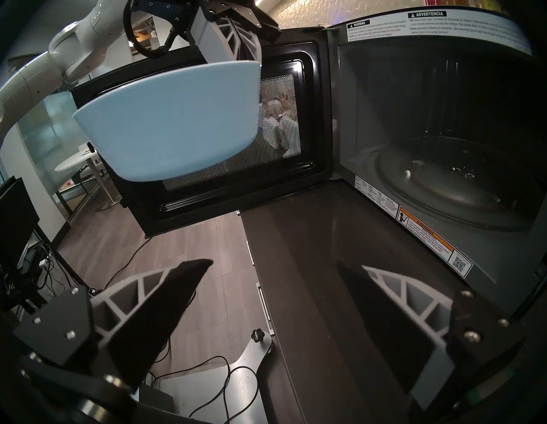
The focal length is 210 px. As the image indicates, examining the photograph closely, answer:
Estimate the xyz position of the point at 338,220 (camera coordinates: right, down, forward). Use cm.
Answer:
(11.9, 2.4, 36.4)

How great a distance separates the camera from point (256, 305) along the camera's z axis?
115.5cm

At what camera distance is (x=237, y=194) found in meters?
0.42

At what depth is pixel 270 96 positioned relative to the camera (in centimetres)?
34.9

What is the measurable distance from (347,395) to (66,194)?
4.78m

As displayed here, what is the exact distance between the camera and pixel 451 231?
241mm

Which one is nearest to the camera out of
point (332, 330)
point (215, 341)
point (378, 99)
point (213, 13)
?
point (213, 13)

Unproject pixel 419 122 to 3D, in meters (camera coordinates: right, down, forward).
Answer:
(0.359, -0.204, 0.457)

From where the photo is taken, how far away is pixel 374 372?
0.18m

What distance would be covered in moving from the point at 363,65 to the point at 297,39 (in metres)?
0.14

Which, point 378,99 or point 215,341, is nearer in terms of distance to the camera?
point 378,99

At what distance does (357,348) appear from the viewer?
0.20 metres

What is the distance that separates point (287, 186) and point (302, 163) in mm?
56

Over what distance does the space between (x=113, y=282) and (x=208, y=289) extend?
2.821ft

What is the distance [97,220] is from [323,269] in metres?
3.04

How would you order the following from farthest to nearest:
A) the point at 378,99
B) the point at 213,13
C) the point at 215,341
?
the point at 215,341 > the point at 378,99 > the point at 213,13

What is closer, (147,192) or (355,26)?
(355,26)

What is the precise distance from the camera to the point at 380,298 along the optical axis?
9.33 inches

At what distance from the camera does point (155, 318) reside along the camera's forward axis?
0.230 ft

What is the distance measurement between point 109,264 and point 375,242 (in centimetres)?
210.7

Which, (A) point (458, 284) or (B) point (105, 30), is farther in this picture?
(B) point (105, 30)

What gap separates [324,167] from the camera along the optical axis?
1.457 feet

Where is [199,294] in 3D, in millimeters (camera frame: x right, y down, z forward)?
(-458, 558, 1275)
